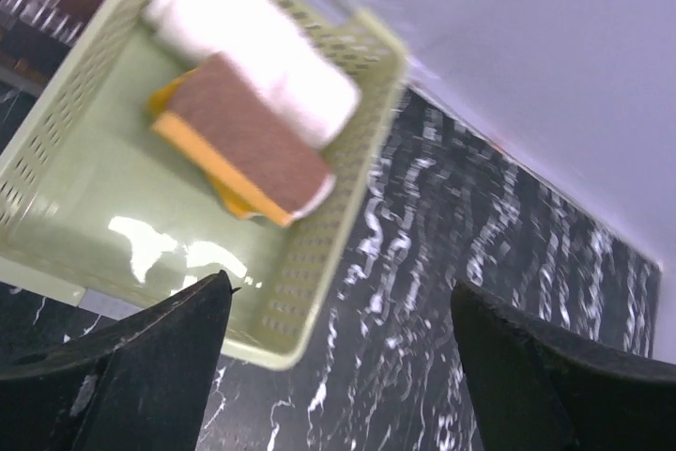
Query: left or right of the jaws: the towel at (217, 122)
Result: Left!
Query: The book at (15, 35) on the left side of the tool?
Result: yes
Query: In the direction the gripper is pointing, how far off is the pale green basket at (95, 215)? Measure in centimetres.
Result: Roughly 11.5 centimetres ahead of the tips.
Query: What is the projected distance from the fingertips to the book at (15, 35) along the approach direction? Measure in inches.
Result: The book at (15, 35) is 7.6 inches ahead.
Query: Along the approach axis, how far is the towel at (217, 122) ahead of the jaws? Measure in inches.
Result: I'd say 6.1 inches.
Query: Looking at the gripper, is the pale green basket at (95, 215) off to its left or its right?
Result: Hmm, left.
